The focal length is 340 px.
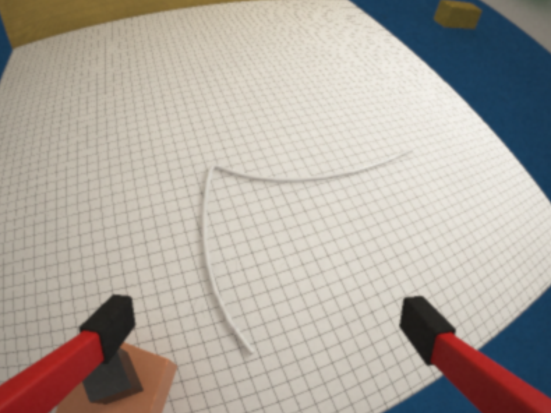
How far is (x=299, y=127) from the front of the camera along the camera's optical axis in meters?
0.409

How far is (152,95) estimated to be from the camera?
0.419 meters

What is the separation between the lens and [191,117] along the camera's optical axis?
40.1 centimetres

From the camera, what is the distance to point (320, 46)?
53.1 cm

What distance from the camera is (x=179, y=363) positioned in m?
0.247

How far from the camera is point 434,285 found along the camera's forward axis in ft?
1.006

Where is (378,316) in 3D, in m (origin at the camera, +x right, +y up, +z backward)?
(0.092, -0.098, -0.286)

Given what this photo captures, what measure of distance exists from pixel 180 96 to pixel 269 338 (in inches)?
12.56

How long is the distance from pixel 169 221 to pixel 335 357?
0.642ft

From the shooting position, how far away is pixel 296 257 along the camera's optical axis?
31.2 cm

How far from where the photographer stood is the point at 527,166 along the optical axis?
1707 mm

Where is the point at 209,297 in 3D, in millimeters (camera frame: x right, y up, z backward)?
(-55, -78, -281)
